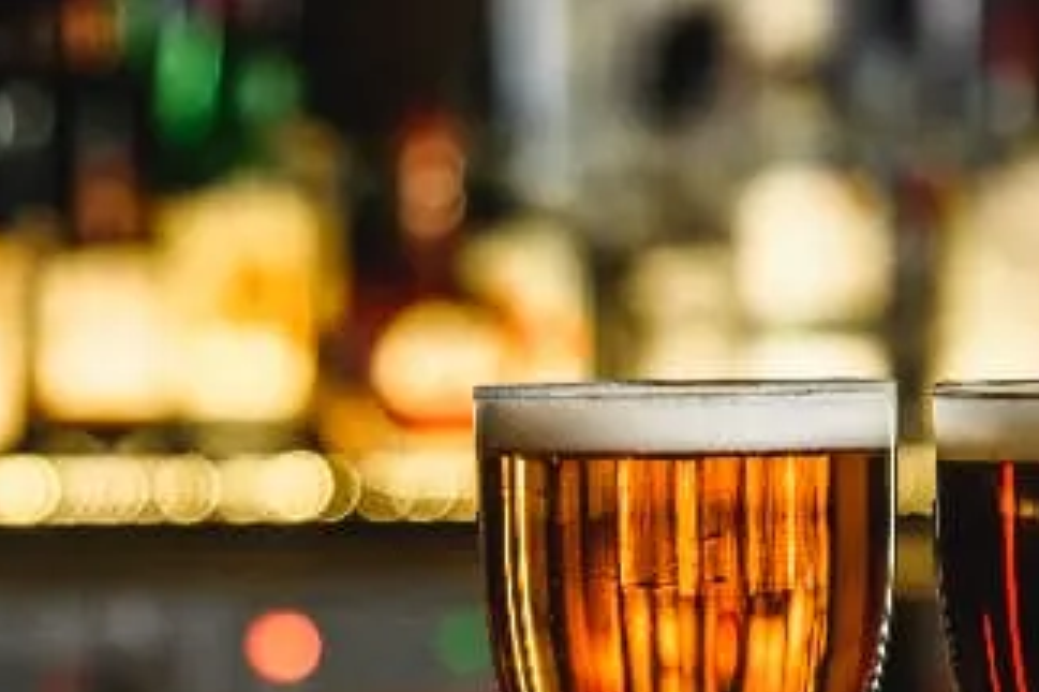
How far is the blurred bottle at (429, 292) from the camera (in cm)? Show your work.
Edges: (399, 131), (465, 429)
Actual size ~ 26.9 cm
Size in pixels = sqrt((465 - 399)**2 + (429 - 131)**2) = 305 px
Focal length ~ 3520 px
Distance from the camera = focal length * actual size / size in pixels = 3520 * 26.9 / 305 = 310.5 cm
